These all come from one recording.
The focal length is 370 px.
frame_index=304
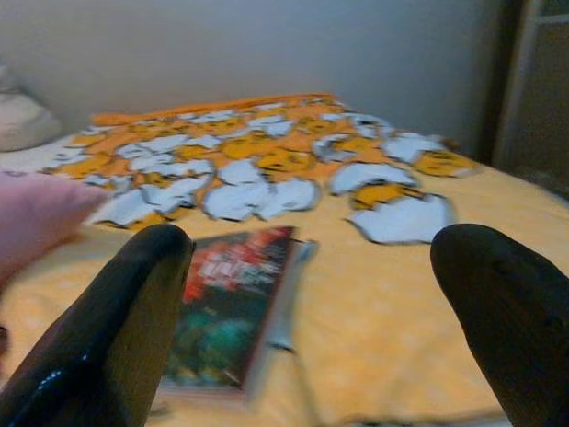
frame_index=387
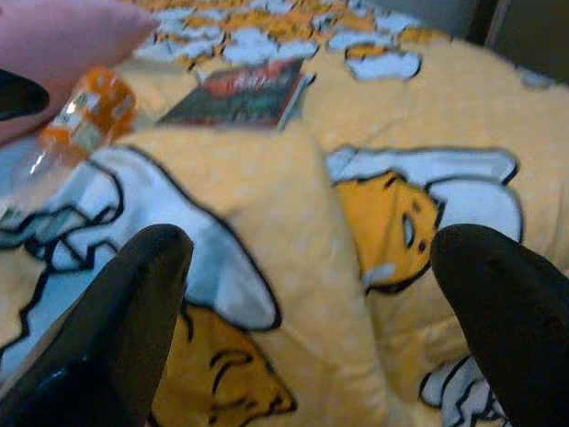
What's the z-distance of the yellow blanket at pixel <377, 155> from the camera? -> 39.1 cm
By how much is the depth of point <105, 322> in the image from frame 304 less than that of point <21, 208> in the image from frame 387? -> 24.8 cm
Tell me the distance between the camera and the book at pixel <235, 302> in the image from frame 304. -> 31.0 cm
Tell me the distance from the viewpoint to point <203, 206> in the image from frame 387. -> 28.8 cm
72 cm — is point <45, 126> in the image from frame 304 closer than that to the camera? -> no
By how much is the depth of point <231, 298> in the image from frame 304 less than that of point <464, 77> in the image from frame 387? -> 22.7 cm
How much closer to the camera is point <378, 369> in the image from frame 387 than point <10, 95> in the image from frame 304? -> 77.8 cm
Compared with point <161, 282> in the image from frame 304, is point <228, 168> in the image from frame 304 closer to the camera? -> no
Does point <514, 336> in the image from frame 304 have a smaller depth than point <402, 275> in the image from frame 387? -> yes
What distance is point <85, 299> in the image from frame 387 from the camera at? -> 6.6 cm
